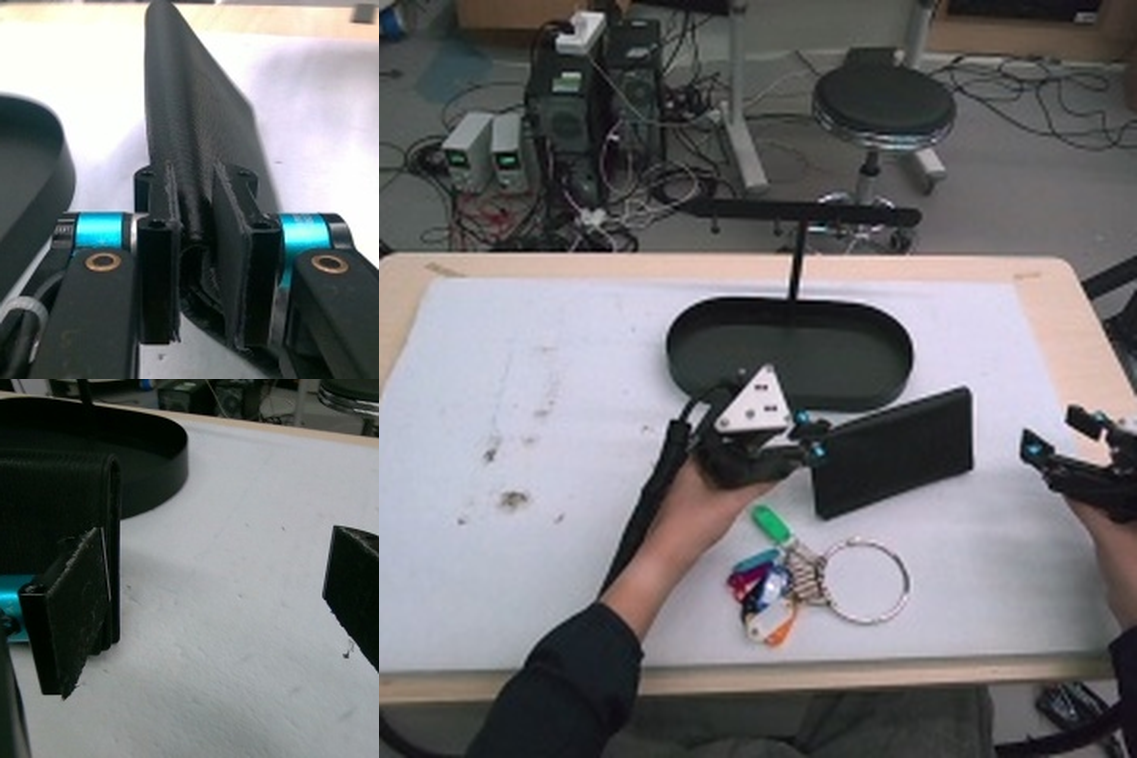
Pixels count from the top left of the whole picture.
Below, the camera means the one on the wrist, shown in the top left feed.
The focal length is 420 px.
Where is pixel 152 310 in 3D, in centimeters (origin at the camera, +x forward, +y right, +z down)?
(8.5, -0.8, 2.5)

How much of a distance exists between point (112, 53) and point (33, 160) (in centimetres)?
16.1

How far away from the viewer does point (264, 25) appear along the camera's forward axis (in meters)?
0.415

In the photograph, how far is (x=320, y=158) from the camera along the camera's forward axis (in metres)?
0.256

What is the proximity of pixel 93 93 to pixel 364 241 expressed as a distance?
22.4cm

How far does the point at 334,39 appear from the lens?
1.203ft

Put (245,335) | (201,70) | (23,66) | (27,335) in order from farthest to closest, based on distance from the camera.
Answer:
(23,66) > (201,70) > (245,335) > (27,335)

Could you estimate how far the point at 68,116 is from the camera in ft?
0.999

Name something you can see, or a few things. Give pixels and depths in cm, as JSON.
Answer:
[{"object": "wallet", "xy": [195, 137], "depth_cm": 15.3}]

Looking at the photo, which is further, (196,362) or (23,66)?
(23,66)

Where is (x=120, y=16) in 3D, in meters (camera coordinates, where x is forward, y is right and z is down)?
(0.447, -0.076, -0.188)

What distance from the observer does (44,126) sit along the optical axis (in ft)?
0.852

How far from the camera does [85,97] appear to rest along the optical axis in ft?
1.058

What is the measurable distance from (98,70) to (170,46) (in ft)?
0.564

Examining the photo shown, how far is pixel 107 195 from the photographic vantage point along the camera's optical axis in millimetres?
241

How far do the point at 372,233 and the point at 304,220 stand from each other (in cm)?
13.9

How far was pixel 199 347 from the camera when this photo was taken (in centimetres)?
17.3

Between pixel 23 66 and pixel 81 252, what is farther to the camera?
pixel 23 66
